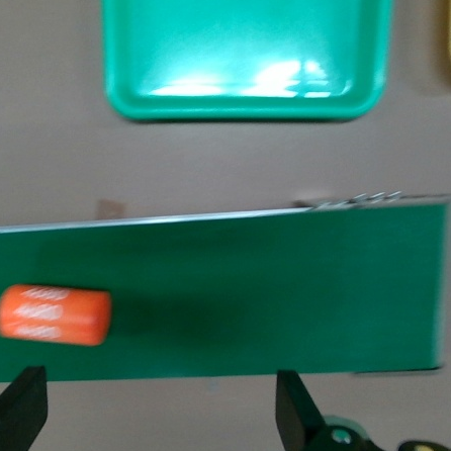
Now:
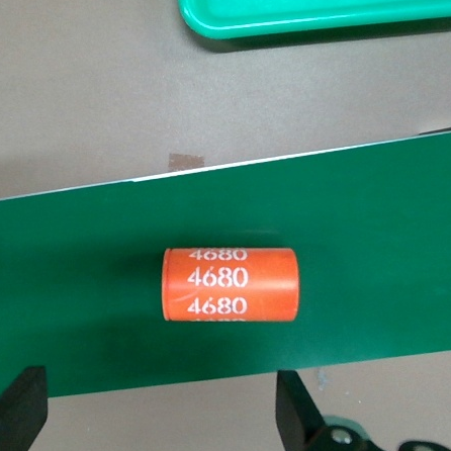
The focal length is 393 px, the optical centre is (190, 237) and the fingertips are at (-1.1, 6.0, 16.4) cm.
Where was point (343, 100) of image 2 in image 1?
[238, 169]
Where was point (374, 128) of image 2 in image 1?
[262, 193]
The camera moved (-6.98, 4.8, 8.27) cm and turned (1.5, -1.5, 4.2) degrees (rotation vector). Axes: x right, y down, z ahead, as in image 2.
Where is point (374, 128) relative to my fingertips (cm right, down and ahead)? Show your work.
In image 1: (262, 193)
Lens distortion: small
Without the rotation = (262, 193) rotated by (-1.5, 1.5, -4.2) degrees = (269, 198)
Shift in x = 269 - 374 = -105 px
Pixels from centre = 269 - 190 = 79 px
Depth = (focal length * move right - pixels from centre * move ahead) / shift = (393 * (-6.98) - 79 * 8.27) / (-105) = (-2743.14 - 653.33) / (-105) = -3396.47 / (-105) = 32.3 cm
Right of the camera: about 15.3 cm
Down from the camera: about -9.0 cm
From the fingertips = (right, down, depth) - fingertips = (15.3, -9.0, 32.3) - (-1.1, 6.0, 16.4) = (16.4, -15.0, 15.9) cm
If I closed now, would that point be between the fingertips? no
